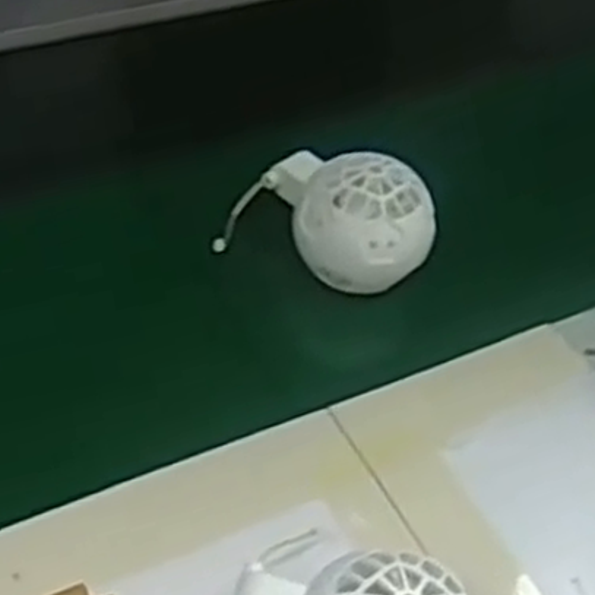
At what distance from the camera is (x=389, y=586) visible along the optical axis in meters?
0.345

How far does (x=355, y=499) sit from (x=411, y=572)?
0.083 metres

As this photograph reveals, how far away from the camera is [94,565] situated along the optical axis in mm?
399

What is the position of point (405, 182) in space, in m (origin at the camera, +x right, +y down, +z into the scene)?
(0.048, -0.052, 0.492)

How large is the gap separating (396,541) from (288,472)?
0.163ft

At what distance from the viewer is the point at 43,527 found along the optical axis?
1.310 ft

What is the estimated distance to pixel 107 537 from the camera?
40.3 centimetres

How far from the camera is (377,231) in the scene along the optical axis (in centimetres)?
48.8

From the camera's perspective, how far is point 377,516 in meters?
0.429

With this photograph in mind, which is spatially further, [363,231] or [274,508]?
[363,231]

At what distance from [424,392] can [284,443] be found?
0.066 metres

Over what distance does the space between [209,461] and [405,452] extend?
79mm

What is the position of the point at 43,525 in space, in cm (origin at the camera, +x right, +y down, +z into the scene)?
(-9.1, 8.2, 39.9)

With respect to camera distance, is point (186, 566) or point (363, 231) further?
point (363, 231)

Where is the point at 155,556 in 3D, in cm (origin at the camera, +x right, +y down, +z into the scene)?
(-5.1, 9.4, 40.4)

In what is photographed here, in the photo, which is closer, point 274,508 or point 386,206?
point 274,508

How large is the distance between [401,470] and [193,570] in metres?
0.093

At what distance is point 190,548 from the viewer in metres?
0.409

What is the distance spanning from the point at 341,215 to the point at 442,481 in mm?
126

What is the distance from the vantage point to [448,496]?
0.436 meters

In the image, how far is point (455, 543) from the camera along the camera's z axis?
425 mm
